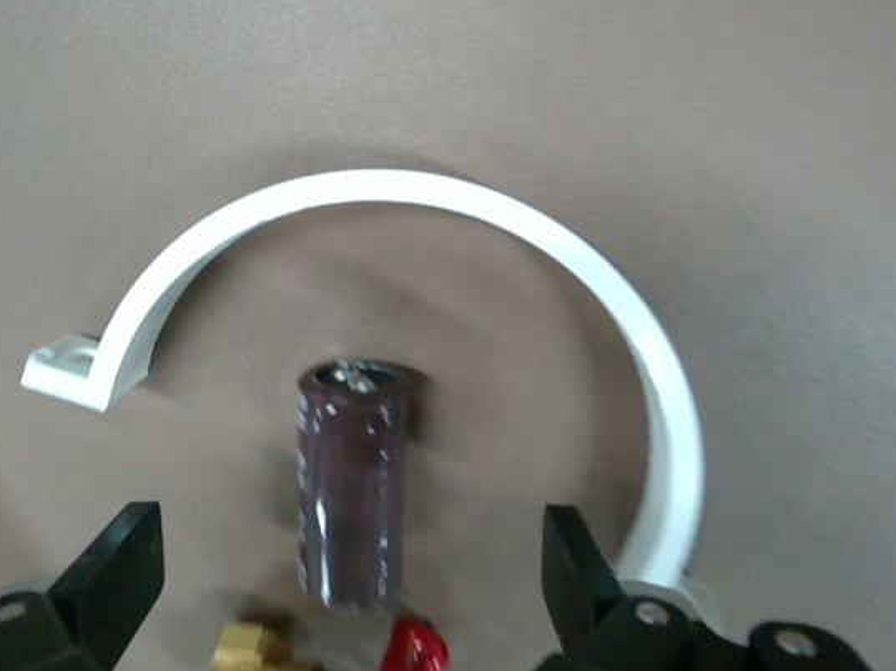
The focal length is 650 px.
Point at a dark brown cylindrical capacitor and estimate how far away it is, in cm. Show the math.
Location: (351, 401)
Opposite edges: (354, 361), (354, 610)
Span in the image = 610 - 361 = 249 px
Actual span ≈ 6.6 cm
Depth = focal length · actual span / span in the image = 650 · 6.6 / 249 = 17.2 cm
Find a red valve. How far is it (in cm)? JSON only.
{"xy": [418, 655], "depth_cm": 17.7}
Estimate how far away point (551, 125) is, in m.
0.167
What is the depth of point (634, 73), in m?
0.162
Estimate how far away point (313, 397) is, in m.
0.163
